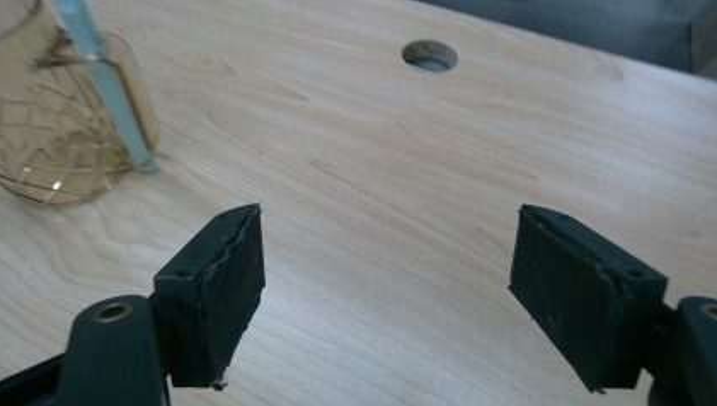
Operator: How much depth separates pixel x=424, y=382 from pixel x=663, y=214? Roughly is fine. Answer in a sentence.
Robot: Along the optical axis, pixel x=663, y=214 is offset behind pixel x=424, y=382 by 6 cm.
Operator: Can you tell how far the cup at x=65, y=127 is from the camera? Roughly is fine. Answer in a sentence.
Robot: The cup at x=65, y=127 lies at roughly 20 cm from the camera.
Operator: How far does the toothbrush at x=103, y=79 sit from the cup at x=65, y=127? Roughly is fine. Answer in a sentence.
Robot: The toothbrush at x=103, y=79 lies at a distance from the cup at x=65, y=127 of about 4 cm.
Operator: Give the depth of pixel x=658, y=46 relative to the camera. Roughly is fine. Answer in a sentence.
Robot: The camera's distance to pixel x=658, y=46 comes out to 145 cm.
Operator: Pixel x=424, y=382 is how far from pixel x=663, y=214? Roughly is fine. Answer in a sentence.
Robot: Between pixel x=663, y=214 and pixel x=424, y=382, the distance is 19 cm.
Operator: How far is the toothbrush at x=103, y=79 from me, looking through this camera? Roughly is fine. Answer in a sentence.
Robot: From the viewpoint of this photo, the toothbrush at x=103, y=79 is 18 cm away.
